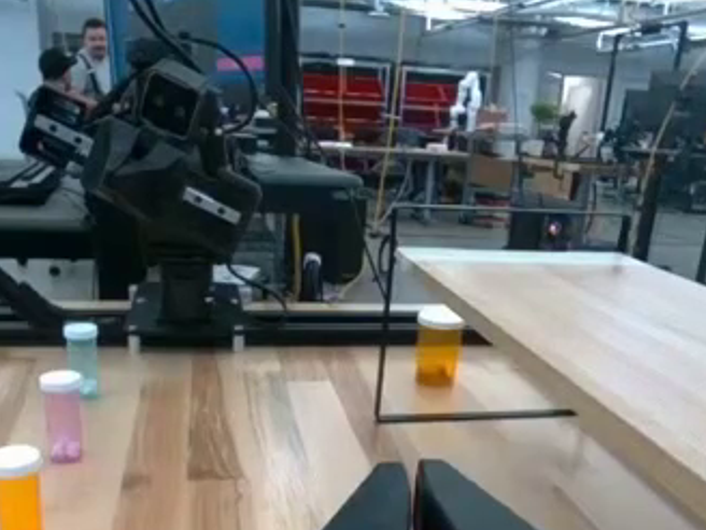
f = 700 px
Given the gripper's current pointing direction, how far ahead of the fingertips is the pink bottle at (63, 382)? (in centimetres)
approximately 34.2 centimetres
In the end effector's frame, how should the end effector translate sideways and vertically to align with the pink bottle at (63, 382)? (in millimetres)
left 203 millimetres, down 116 millimetres
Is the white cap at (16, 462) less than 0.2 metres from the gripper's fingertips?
no
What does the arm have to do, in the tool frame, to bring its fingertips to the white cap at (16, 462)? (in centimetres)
left 18.5 centimetres, down 11.7 centimetres, forward 23.0 centimetres
